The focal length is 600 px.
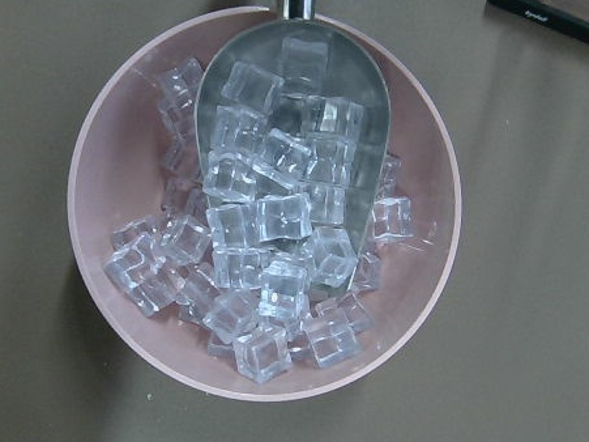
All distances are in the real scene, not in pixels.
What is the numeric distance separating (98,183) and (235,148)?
0.249ft

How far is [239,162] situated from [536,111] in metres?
0.23

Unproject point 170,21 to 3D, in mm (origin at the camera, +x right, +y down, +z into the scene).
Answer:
(-82, -132, 403)

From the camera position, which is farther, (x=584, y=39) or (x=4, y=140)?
(x=584, y=39)

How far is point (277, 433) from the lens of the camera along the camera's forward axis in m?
0.39

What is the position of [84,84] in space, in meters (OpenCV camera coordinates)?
(-0.137, -0.089, 0.391)

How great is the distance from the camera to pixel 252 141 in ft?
1.04

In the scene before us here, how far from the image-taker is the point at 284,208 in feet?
1.03

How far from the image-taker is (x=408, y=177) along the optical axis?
0.36 metres

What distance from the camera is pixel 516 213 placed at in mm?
429

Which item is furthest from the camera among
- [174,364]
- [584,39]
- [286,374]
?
[584,39]

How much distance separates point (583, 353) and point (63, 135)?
1.252ft

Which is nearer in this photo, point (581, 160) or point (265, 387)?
point (265, 387)

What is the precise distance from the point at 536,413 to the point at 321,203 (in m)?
0.23

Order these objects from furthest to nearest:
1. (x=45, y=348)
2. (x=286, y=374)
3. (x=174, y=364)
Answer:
(x=45, y=348) → (x=286, y=374) → (x=174, y=364)

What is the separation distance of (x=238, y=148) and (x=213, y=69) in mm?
41

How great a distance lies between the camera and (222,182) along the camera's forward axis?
0.32 metres

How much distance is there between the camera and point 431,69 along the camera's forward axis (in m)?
0.43

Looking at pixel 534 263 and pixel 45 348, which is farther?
pixel 534 263

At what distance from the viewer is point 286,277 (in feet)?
1.02

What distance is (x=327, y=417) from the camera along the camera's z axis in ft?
1.30

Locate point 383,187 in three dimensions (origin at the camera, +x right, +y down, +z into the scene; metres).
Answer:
(0.053, -0.020, 0.368)

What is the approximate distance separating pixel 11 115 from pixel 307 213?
211 millimetres
